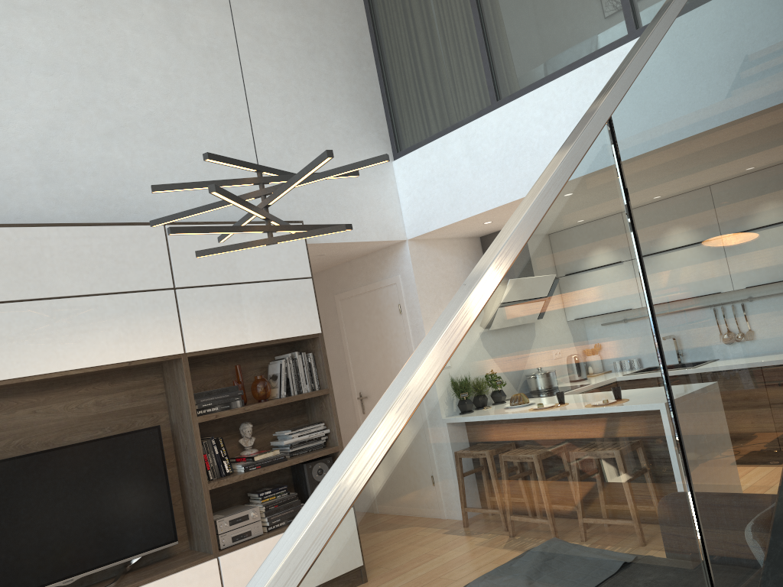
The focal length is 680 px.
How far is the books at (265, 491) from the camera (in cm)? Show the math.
Edge pixels: (248, 497), (286, 486)
Actual size ≈ 25.8 cm
Apparent size = √((286 − 248)² + (497 − 486)²) = 40 px
Depth = focal length × actual size / apparent size = 680 × 25.8 / 40 = 438.6 cm
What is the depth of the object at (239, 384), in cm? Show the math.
Edge pixels: (236, 364), (244, 404)
Actual size ≈ 26.6 cm
Apparent size = √((244 − 236)² + (404 − 364)²) = 41 px
Depth = focal length × actual size / apparent size = 680 × 26.6 / 41 = 441.2 cm
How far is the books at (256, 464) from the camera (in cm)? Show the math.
Edge pixels: (232, 469), (287, 458)
Actual size ≈ 35.5 cm
Apparent size = √((287 − 232)² + (469 − 458)²) = 56 px
Depth = focal length × actual size / apparent size = 680 × 35.5 / 56 = 431.1 cm
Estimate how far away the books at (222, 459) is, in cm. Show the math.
Edge pixels: (216, 437), (227, 475)
Actual size ≈ 24.4 cm
Apparent size = √((227 − 216)² + (475 − 437)²) = 40 px
Depth = focal length × actual size / apparent size = 680 × 24.4 / 40 = 414.8 cm
